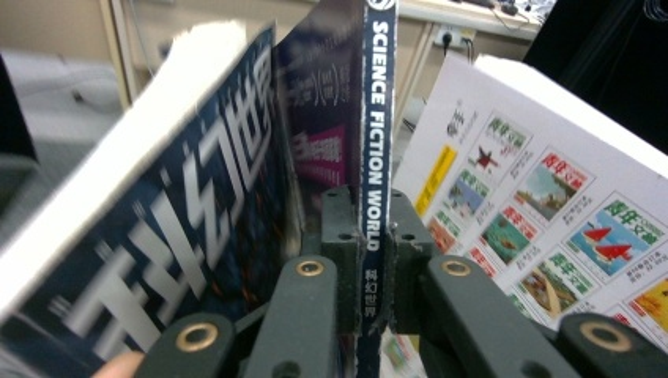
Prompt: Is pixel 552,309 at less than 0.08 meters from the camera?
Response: no

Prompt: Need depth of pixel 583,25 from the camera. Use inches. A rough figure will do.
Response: 44 inches

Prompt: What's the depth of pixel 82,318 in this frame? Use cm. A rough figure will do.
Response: 6 centimeters

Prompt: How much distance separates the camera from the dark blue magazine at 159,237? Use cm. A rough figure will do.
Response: 8 centimeters

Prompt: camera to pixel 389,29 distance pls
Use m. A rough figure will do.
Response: 0.08 meters

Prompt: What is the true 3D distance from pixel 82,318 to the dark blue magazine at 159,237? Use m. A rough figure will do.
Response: 0.02 meters

